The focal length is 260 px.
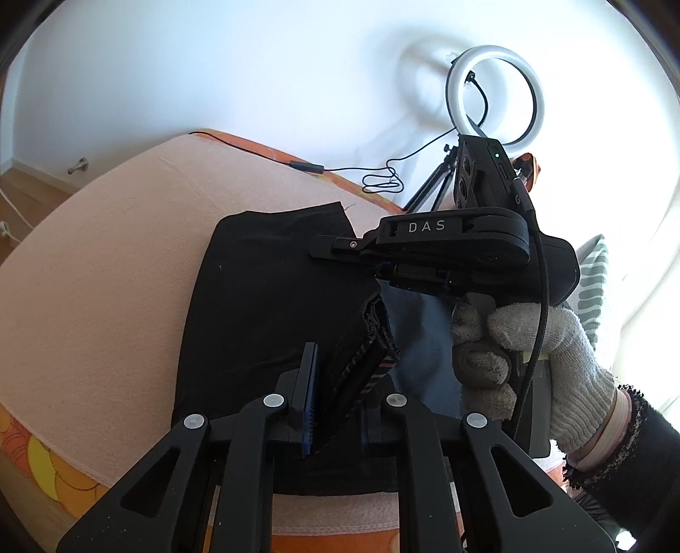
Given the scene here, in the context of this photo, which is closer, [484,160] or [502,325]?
[502,325]

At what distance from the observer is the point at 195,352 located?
13.7 centimetres

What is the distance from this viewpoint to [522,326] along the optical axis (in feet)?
0.322

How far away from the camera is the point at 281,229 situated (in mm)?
230

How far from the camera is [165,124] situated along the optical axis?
43.0cm

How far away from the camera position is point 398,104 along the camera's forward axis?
444 mm

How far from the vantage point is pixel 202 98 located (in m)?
0.410

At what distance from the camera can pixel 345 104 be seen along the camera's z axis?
0.445 metres

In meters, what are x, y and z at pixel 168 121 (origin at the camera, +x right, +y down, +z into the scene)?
(-0.387, -0.372, 0.427)

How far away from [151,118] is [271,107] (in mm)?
309

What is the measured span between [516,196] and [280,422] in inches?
5.83

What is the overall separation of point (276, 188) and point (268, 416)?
1.164ft

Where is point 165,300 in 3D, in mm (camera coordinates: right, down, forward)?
(-129, 14, 168)

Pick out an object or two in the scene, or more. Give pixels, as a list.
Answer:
- peach blanket (94,277)

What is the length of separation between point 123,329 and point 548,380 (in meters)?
0.270

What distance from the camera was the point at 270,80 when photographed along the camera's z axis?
1.325 feet

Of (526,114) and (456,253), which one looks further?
(526,114)

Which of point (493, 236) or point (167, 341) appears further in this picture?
point (167, 341)
